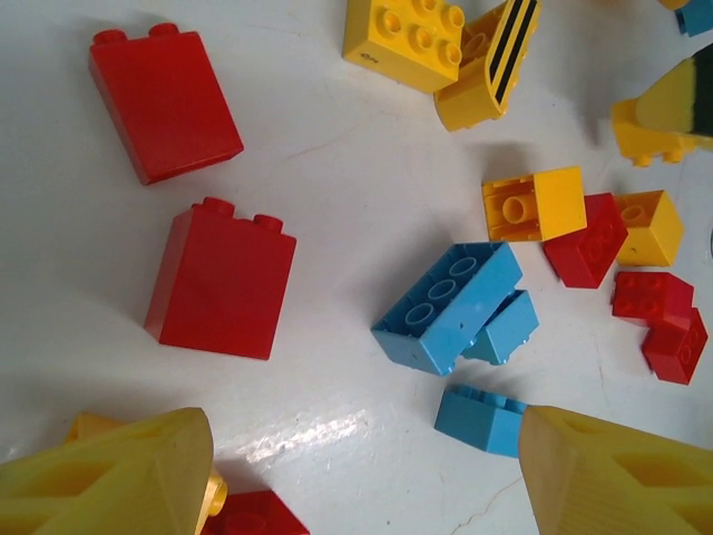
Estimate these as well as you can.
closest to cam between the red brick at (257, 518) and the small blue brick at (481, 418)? The red brick.
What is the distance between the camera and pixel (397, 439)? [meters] 0.196 m.
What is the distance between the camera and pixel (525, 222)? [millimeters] 211 mm.
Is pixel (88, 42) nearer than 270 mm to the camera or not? Yes.
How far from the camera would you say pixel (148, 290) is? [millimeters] 141 mm.
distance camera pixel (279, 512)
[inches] 5.8 in.
